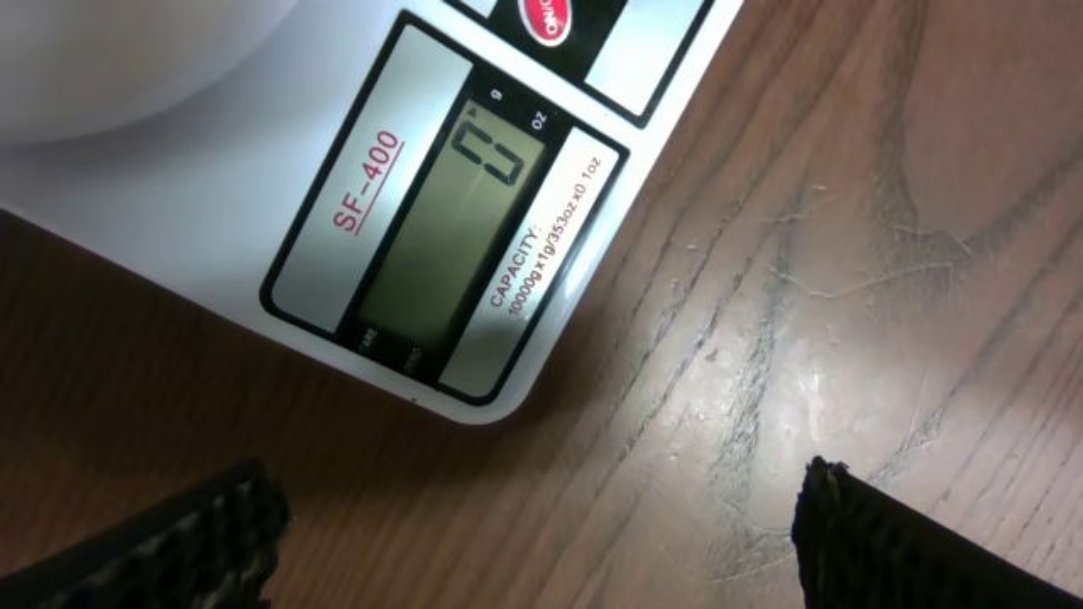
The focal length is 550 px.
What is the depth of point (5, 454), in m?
0.14
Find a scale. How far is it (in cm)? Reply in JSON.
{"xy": [374, 200], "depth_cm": 11.6}
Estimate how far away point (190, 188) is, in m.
0.11
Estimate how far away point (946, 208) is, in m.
0.15
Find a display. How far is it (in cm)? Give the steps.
Pixel: (486, 158)
Edge pixels: (396, 335), (506, 122)
Size in the image = sqrt((506 - 396)**2 + (335 - 122)**2) = 240 px
True size ~ 5.3 cm
Depth = focal length * true size / size in the image = 550 * 5.3 / 240 = 12.1 cm
